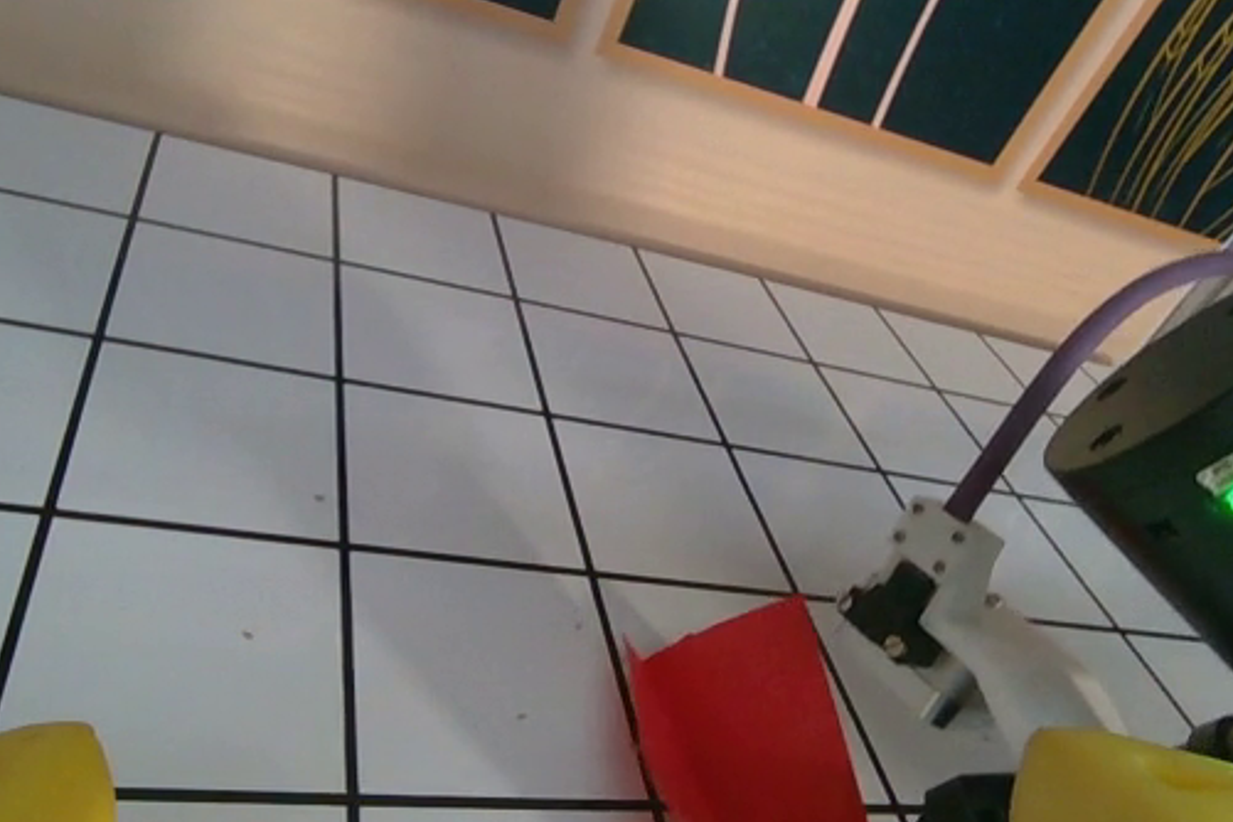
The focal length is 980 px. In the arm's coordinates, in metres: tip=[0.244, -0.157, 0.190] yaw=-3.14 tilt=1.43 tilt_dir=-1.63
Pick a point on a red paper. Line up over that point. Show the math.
Red paper: at (739, 729)
Where the gripper would land: below the image
Error right in the image ≈ 0.130 m
Error up in the image ≈ 0.155 m
Image right, in the arm's axes = (cos(yaw), sin(yaw)) = (cos(-3.14), sin(-3.14)) = (-1.000, -0.002)
Image up, in the arm's axes = (-sin(yaw), cos(yaw)) = (0.002, -1.000)
Move = error right × image right + error up × image up = 0.130 × (-1.000, -0.002) + 0.155 × (0.002, -1.000) = (-0.130, -0.155) m
New position = tip + move = (0.244, -0.157) + (-0.130, -0.155) = (0.114, -0.312) m
Distance to move = √((-0.130)² + (-0.155)²) = 0.202 m
Lined up before moving (within 0.02 m)? 0.202 ≥ 0.02, so no
